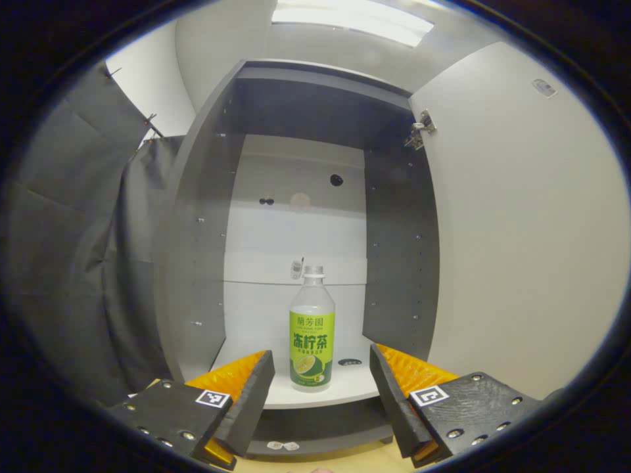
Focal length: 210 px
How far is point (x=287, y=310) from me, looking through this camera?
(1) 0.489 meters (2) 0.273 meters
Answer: (1)
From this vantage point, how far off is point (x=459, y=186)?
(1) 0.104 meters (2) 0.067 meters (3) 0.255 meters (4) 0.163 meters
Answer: (3)
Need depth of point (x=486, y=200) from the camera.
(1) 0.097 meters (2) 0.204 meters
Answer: (2)
